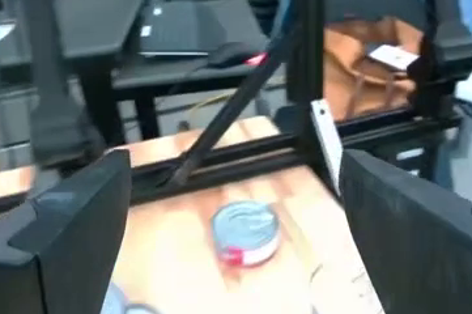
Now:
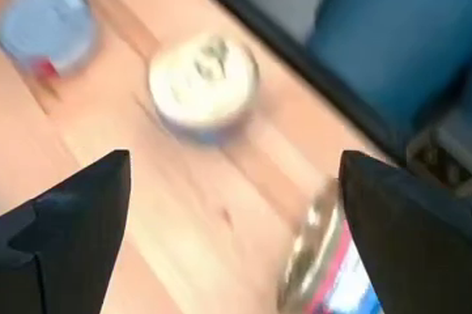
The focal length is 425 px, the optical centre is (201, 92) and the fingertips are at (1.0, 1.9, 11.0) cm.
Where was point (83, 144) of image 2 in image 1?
out of view
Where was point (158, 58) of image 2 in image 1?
[319, 275]
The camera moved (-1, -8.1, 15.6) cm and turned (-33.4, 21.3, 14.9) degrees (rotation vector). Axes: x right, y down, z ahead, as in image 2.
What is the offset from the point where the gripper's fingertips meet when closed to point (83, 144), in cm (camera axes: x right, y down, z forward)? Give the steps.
Match in image 1: out of view, so can't triangulate
Estimated depth: about 34.4 cm
Right of the camera = (x - centre x) * depth / focal length = (83 - 201) * 34.4 / 425 = -9.6 cm
Down from the camera = (y - centre y) * depth / focal length = (144 - 92) * 34.4 / 425 = 4.2 cm
Offset = (right, down, depth) - fingertips = (-9.6, 4.2, 34.4) - (1.0, 1.9, 11.0) = (-10.6, 2.3, 23.4) cm
Would closing now pinch that exact spot? no
